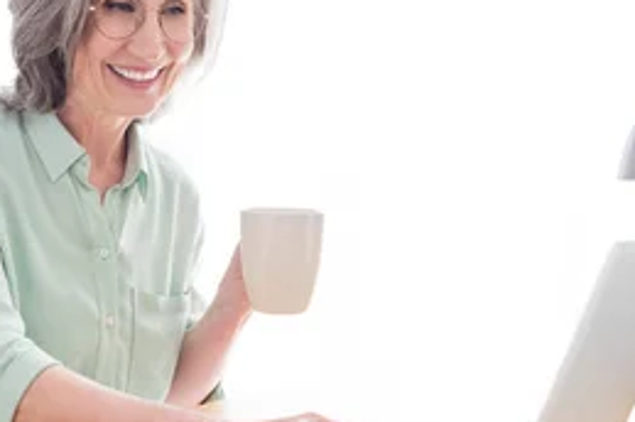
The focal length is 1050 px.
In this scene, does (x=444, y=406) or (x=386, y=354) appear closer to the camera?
(x=444, y=406)

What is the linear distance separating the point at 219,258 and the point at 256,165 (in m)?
0.30

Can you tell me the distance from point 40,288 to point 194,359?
0.26 metres

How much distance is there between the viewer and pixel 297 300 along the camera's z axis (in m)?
1.06

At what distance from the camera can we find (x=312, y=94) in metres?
2.93

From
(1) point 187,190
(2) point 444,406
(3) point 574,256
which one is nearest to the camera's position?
(2) point 444,406

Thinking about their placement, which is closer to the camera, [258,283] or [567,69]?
[258,283]

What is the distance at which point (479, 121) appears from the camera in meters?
2.69

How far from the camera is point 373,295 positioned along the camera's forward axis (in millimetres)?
2803

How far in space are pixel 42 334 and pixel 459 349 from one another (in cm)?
156

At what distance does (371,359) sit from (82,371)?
1.56 metres

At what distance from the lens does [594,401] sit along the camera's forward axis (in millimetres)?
828

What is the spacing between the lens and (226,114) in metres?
3.06

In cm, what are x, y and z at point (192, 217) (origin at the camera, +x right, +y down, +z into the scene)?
(-19, 1, 158)

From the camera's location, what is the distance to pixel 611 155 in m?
2.53

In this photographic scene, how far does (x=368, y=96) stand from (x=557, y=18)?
52cm

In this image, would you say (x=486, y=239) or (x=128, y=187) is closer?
(x=128, y=187)

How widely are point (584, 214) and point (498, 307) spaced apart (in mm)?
307

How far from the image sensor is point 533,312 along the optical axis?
259 centimetres

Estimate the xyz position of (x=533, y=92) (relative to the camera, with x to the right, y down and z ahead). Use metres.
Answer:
(0.52, -0.28, 2.62)

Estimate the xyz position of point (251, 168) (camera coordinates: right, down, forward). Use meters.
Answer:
(-0.19, -0.12, 3.03)

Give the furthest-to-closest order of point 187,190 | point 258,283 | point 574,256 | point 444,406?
point 574,256
point 187,190
point 444,406
point 258,283

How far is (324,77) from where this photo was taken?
2.92m
